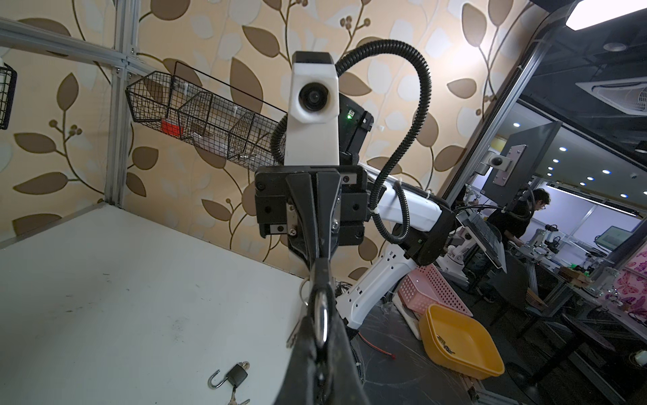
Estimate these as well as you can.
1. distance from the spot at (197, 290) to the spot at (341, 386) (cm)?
64.7 cm
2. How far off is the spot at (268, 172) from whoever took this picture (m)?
0.188 m
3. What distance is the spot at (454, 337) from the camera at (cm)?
78.5 cm
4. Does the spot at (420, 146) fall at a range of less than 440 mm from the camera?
No
